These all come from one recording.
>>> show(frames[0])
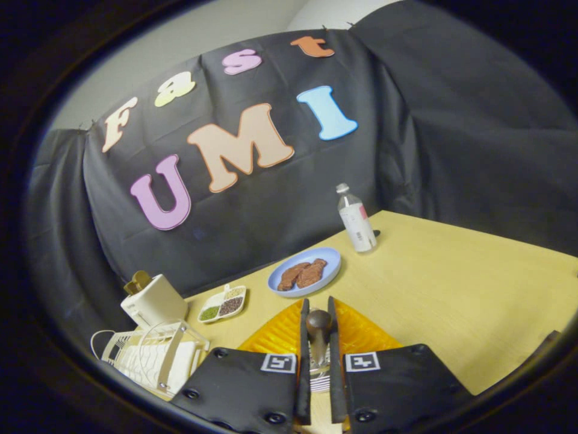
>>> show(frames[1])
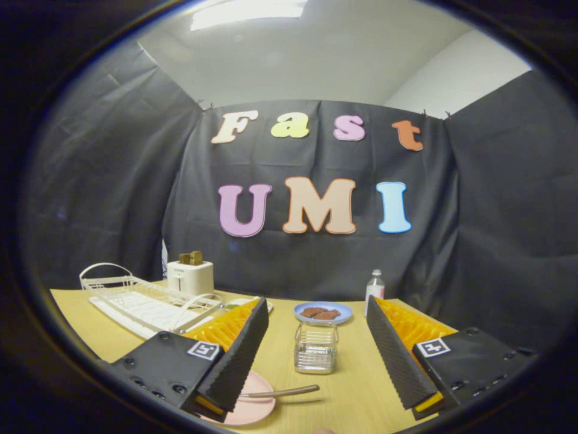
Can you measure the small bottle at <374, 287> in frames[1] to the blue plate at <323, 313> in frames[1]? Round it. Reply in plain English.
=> Approximately 20 cm.
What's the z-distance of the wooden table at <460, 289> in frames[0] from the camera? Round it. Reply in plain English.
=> The camera is 20 cm from the wooden table at <460, 289> in frames[0].
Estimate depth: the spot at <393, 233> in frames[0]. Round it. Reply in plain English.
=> Maybe 51 cm.
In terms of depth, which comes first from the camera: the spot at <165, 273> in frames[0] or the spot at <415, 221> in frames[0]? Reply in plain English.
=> The spot at <415, 221> in frames[0] is in front.
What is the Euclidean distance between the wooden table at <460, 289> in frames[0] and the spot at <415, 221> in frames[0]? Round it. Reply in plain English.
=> My estimate is 36 cm.
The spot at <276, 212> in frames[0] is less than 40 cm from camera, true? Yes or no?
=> no
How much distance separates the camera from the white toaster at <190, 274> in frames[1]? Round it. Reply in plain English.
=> I'd estimate 56 cm.
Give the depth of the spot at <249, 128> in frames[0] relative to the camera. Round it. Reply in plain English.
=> The camera is 73 cm from the spot at <249, 128> in frames[0].
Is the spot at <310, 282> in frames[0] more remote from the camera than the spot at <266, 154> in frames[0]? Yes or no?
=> no
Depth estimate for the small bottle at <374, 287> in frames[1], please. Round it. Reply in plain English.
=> 55 cm, roughly.
